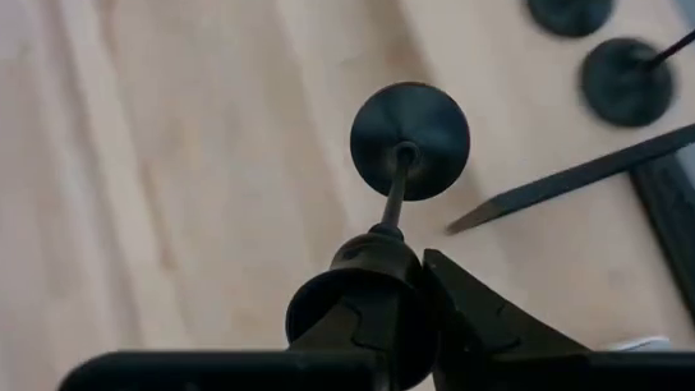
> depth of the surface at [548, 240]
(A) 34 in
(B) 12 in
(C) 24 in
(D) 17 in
(D) 17 in
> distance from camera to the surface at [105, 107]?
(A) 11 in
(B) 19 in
(B) 19 in
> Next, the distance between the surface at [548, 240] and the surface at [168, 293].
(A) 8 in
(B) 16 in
(B) 16 in
